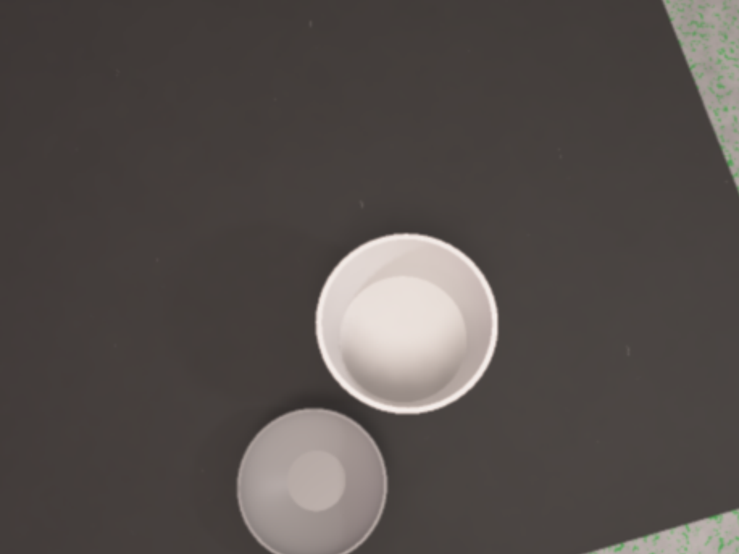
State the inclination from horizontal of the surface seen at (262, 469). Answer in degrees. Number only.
40

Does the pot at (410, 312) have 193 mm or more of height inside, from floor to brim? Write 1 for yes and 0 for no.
0

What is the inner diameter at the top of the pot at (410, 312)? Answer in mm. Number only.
122

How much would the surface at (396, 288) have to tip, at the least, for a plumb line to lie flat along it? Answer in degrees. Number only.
90

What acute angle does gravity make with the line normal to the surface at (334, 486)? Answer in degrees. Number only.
1

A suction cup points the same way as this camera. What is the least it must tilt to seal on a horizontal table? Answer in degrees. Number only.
14

